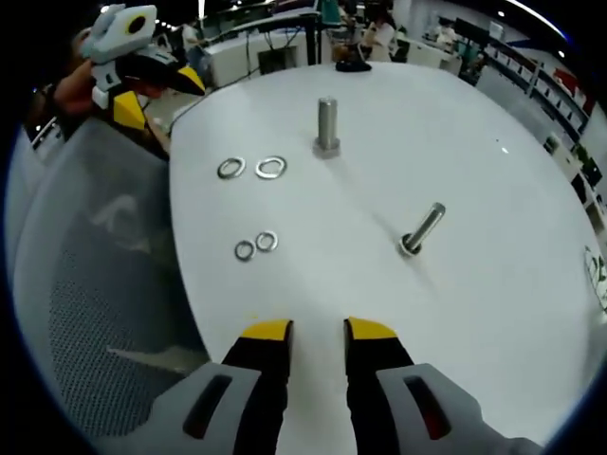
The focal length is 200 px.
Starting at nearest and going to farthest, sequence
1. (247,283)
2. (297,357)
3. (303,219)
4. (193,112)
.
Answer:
1. (297,357)
2. (247,283)
3. (303,219)
4. (193,112)

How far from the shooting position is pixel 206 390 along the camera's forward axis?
42mm

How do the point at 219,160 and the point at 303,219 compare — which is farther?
the point at 219,160

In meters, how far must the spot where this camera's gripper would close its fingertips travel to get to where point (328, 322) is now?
0.012

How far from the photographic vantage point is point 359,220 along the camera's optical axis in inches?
6.80

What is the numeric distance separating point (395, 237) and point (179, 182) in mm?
255

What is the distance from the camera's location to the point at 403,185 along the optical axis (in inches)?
7.54

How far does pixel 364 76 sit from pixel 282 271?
0.501m

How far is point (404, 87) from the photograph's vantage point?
0.350m

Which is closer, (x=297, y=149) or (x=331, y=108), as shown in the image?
(x=331, y=108)

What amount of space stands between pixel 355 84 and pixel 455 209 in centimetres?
34.1

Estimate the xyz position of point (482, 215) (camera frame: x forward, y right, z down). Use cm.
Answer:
(17.0, 19.9, -1.9)

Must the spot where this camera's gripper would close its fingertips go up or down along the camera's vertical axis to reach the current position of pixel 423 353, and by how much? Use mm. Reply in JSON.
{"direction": "down", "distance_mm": 29}

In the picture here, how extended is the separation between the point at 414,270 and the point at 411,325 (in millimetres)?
45

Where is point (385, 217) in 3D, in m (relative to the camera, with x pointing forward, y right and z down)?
(0.173, 0.068, -0.013)

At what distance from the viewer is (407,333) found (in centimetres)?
12.3

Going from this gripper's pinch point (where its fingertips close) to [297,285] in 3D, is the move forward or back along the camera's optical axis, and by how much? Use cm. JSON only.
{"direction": "forward", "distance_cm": 2.2}

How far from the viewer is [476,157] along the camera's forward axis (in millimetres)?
222

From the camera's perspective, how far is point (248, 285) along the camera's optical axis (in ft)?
0.486

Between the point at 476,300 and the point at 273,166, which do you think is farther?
the point at 273,166

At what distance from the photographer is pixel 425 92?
0.349 metres

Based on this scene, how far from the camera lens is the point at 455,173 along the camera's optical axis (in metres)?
0.202

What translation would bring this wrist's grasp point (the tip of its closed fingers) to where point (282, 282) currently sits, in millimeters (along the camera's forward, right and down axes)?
(23, -25, -23)

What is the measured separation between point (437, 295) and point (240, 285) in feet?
0.524

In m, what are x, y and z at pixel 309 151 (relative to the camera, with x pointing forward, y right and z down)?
(0.222, -0.001, -0.094)

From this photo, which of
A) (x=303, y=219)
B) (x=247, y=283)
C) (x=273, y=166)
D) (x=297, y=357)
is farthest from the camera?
(x=273, y=166)

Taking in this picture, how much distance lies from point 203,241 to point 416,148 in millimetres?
274
